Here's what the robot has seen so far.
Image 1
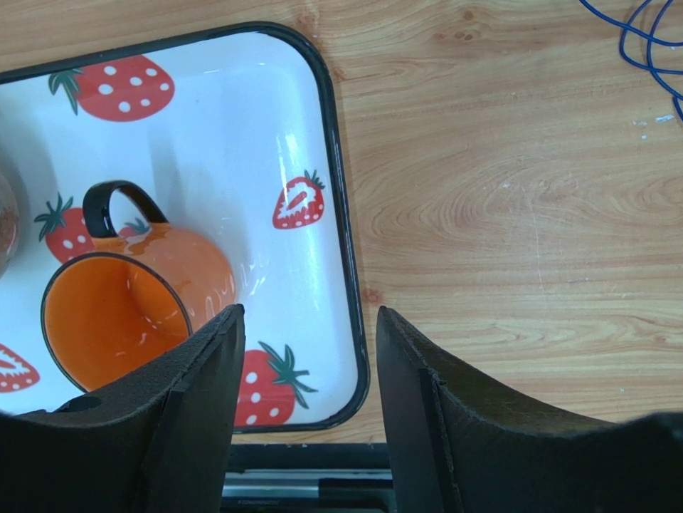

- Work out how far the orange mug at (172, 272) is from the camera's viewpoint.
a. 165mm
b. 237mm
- b
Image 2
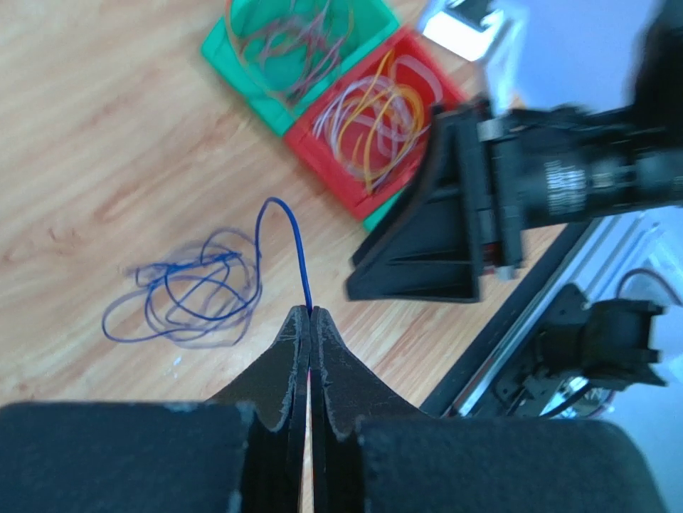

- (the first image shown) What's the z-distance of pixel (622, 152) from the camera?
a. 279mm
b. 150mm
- a
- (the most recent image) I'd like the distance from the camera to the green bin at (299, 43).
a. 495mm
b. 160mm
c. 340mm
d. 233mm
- a
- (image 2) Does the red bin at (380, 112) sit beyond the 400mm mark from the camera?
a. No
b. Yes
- b
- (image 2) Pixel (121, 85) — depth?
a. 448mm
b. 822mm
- a
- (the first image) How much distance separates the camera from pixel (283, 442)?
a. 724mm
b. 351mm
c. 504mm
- b
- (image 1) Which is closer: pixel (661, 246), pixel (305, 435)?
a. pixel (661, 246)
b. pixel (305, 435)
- a
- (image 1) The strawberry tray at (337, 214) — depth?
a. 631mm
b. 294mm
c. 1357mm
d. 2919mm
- b
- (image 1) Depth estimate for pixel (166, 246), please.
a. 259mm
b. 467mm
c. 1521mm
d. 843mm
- a
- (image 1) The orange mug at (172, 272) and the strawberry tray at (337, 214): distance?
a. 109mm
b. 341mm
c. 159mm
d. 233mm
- a
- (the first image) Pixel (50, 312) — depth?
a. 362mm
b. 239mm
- b
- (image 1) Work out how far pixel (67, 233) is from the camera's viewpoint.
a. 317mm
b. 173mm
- a
